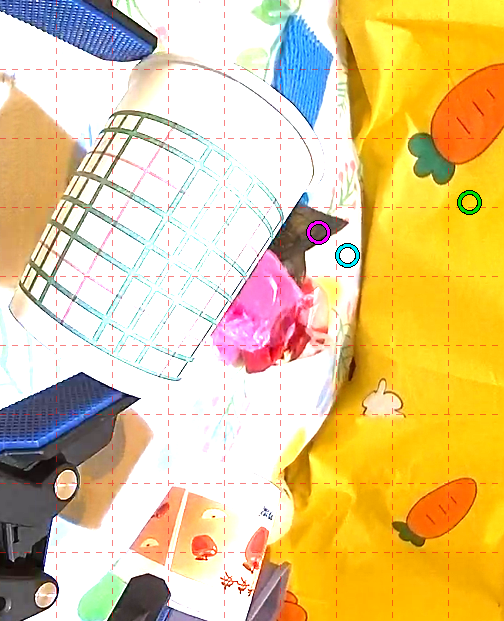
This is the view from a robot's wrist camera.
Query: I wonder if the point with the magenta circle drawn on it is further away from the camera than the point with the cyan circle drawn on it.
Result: No
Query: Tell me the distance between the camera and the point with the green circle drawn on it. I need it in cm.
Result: Around 43.1 centimetres
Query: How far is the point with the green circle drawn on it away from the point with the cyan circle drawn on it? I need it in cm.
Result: Around 15.4 centimetres
